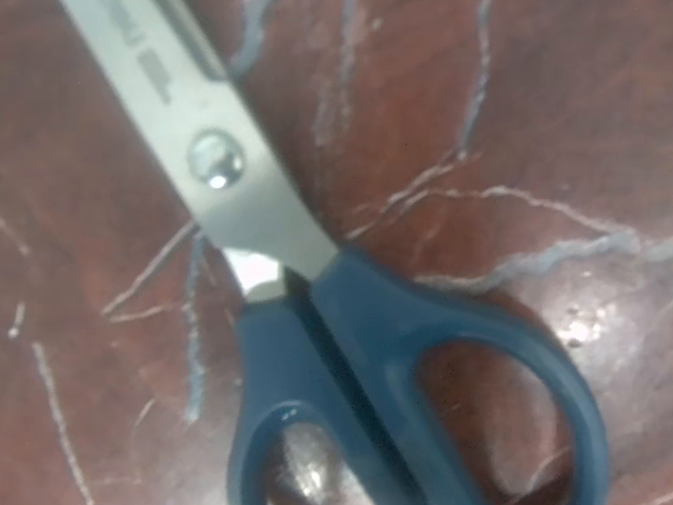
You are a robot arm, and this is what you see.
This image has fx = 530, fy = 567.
- What is the distance between the camera and the scissors near (262, 212)? No need to be exact. Tell me briefly.
- Close to 9 cm.
- Roughly how far is the surface at (329, 212) from the scissors near (262, 212) in the actual scene? No need to be exact. Tell me briefly.
- That's roughly 1 cm.
- how far away is the surface at (534, 488) from the surface at (377, 118)
No need to be exact. Tell me briefly.
- Roughly 7 cm.
- Judging by depth only, is the surface at (388, 7) nearer to the viewer than the surface at (29, 346)?
- yes
- Quick sanity check: the surface at (140, 145) more than 4 cm out from the camera?
- yes
